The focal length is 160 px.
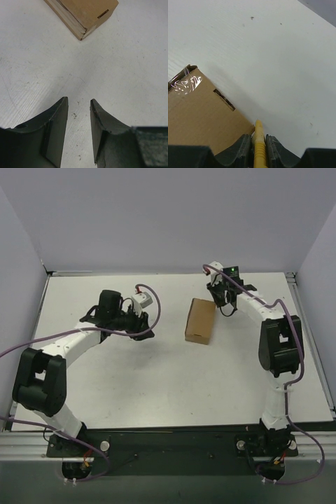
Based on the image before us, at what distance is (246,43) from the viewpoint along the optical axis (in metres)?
0.222

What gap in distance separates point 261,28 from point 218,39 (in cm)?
6.4

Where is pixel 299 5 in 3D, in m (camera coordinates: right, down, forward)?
(0.073, -0.121, 0.243)

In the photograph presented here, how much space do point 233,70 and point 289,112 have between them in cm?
9.8

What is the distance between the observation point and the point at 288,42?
23.3 centimetres

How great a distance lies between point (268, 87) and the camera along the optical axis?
22.1 cm

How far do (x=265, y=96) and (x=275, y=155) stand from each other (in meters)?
0.143

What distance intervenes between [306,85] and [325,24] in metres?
0.103

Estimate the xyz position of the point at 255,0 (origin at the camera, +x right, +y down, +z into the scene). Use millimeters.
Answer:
(5, -121, 231)

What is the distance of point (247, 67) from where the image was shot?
0.219 metres

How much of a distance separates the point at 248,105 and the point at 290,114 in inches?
2.40

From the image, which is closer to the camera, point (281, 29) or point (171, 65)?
point (171, 65)

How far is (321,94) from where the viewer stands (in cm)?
23.4

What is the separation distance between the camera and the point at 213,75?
21.0 centimetres

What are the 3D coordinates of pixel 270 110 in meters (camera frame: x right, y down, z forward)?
(0.026, 0.036, 0.219)

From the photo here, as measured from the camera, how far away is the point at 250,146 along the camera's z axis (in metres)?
0.104

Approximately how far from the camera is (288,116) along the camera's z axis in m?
0.222

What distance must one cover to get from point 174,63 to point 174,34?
0.039 meters

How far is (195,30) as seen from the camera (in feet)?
0.696
